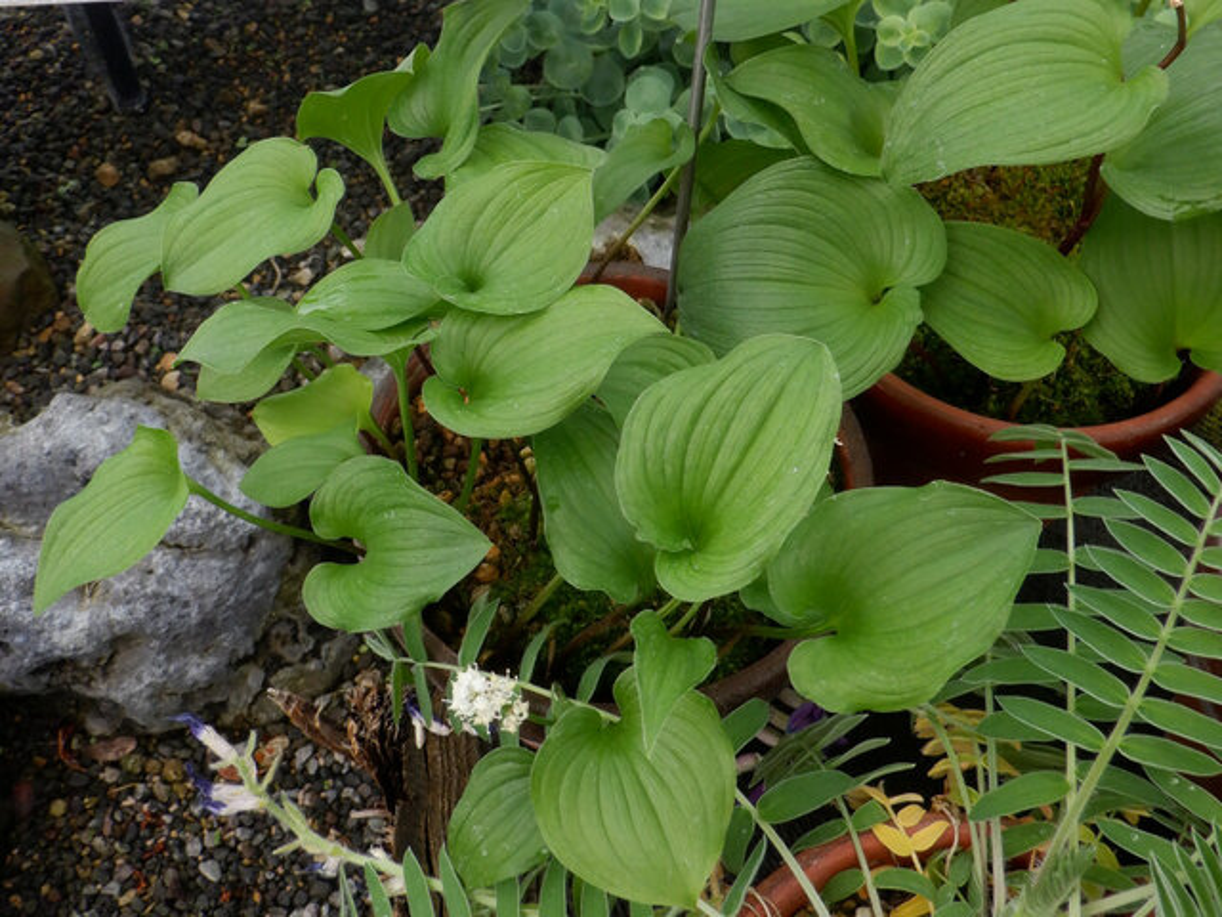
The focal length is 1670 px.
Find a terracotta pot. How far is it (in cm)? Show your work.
Position in the image: (846, 465)
Endpoints: (415, 362), (793, 644)
Span in the image = sqrt((793 - 415)^2 + (644 - 362)^2) = 472 px
True span: about 16.2 cm
Distance from the camera = focal length * true span / span in the image = 1670 * 16.2 / 472 = 57.3 cm
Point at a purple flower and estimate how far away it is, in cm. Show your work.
Position in the image: (224, 795)
Endpoints: (188, 774), (262, 807)
Span in the image = sqrt((262 - 188)^2 + (807 - 774)^2) = 81 px
True span: about 2.3 cm
Distance from the camera = focal length * true span / span in the image = 1670 * 2.3 / 81 = 47.4 cm
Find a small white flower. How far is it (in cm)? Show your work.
Position in the image: (485, 702)
Endpoints: (451, 688), (526, 715)
Span in the image = sqrt((526 - 451)^2 + (715 - 688)^2) = 80 px
True span: about 2.2 cm
Distance from the camera = focal length * true span / span in the image = 1670 * 2.2 / 80 = 45.9 cm
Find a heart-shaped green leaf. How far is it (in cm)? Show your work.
Position in the image: (898, 591)
Endpoints: (789, 660), (1026, 512)
Span in the image = sqrt((1026 - 789)^2 + (660 - 512)^2) = 279 px
True span: about 7.4 cm
Distance from the camera = focal length * true span / span in the image = 1670 * 7.4 / 279 = 44.3 cm
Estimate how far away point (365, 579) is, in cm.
48.7
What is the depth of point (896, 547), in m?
0.450
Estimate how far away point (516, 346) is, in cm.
49.1
